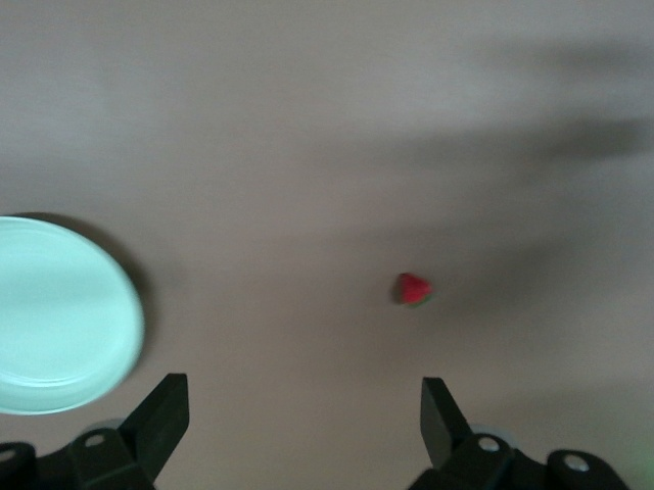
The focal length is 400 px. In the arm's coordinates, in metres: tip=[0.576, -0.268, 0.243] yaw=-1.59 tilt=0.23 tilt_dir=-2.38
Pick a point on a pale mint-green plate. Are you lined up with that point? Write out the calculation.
Pale mint-green plate: at (72, 315)
Going straight down, the gripper lands at: (278, 250)
Error right in the image ≈ -0.203 m
Error up in the image ≈ -0.051 m
Image right, in the arm's axes = (cos(yaw), sin(yaw)) = (cos(-1.59), sin(-1.59)) = (-0.019, -1.000)
Image up, in the arm's axes = (-sin(yaw), cos(yaw)) = (1.000, -0.019)
Move = error right × image right + error up × image up = -0.203 × (-0.019, -1.000) + (-0.051) × (1.000, -0.019) = (-0.047, 0.204) m
Target = tip + move = (0.576, -0.268) + (-0.047, 0.204) = (0.529, -0.064) m
Distance to move = √((-0.047)² + 0.204²) = 0.209 m
Lined up (within 0.02 m)? 0.209 ≥ 0.02, so no
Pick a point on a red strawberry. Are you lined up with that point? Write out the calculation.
Red strawberry: at (414, 290)
Going straight down, the gripper lands at: (278, 250)
Error right in the image ≈ 0.139 m
Error up in the image ≈ -0.048 m
Image right, in the arm's axes = (cos(yaw), sin(yaw)) = (cos(-1.59), sin(-1.59)) = (-0.019, -1.000)
Image up, in the arm's axes = (-sin(yaw), cos(yaw)) = (1.000, -0.019)
Move = error right × image right + error up × image up = 0.139 × (-0.019, -1.000) + (-0.048) × (1.000, -0.019) = (-0.051, -0.138) m
Target = tip + move = (0.576, -0.268) + (-0.051, -0.138) = (0.525, -0.406) m
Distance to move = √((-0.051)² + (-0.138)²) = 0.147 m
Lined up (within 0.02 m)? 0.147 ≥ 0.02, so no
